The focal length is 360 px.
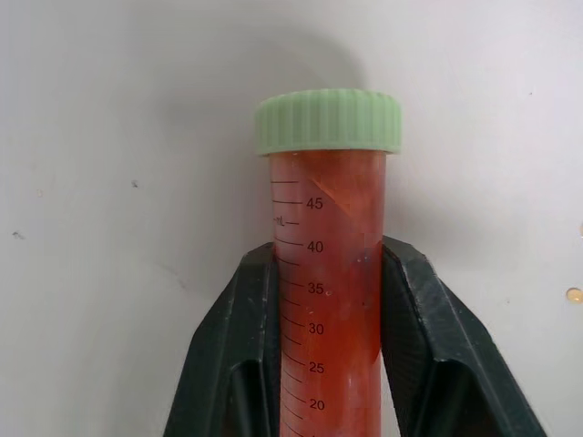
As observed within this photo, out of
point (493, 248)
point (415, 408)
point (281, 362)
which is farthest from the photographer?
point (493, 248)

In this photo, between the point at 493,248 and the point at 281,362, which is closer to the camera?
the point at 281,362

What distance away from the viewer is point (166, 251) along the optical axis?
0.107m

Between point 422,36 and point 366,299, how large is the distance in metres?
0.075

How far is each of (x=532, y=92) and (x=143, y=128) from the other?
11.3cm

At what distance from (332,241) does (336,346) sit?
24 mm

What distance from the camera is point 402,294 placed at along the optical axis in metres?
0.071

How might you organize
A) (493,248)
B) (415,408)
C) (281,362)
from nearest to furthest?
(415,408) → (281,362) → (493,248)

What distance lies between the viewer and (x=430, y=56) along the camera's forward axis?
3.96 inches

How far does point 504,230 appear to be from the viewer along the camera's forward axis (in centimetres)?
10.7

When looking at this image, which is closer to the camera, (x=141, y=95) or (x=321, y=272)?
(x=321, y=272)

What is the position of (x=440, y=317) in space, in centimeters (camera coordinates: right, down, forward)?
(2.6, 1.7, 6.3)

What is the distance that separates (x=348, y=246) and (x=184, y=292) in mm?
56

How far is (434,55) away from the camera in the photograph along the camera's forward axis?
3.96 inches

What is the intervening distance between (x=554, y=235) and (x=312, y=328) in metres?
0.082

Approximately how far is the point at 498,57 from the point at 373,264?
7.3cm

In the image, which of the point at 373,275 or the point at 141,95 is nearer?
the point at 373,275

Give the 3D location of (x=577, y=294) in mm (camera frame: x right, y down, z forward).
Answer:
(88, 23, 109)

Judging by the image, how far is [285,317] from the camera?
0.276 feet

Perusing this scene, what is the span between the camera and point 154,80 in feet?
0.329

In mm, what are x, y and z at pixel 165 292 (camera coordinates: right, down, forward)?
(-38, 22, 108)

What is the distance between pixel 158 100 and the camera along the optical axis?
101 millimetres

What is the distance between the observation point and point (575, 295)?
0.358ft
